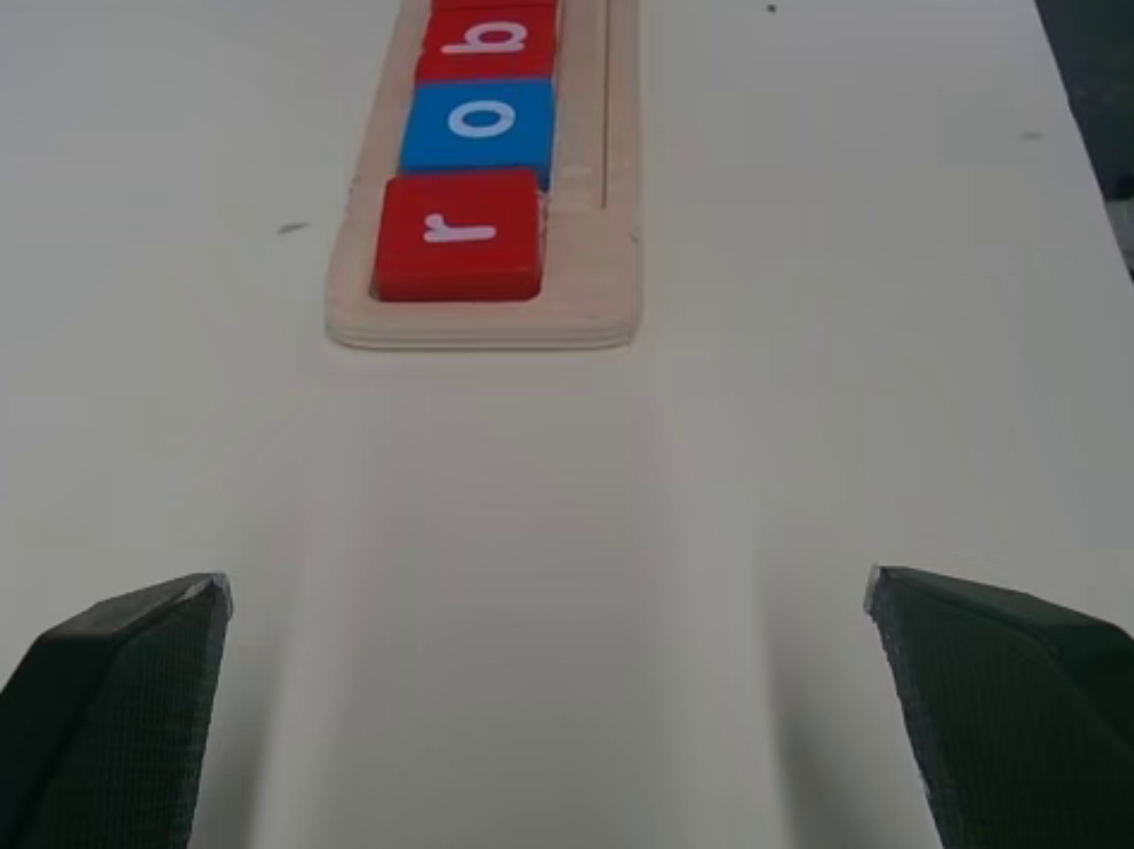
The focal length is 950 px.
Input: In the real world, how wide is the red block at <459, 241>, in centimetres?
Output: 3.0 centimetres.
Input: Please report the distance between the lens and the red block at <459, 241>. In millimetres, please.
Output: 173 millimetres.
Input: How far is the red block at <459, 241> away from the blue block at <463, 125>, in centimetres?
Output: 3.6 centimetres.
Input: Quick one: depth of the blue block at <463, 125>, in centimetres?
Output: 19.3 centimetres.
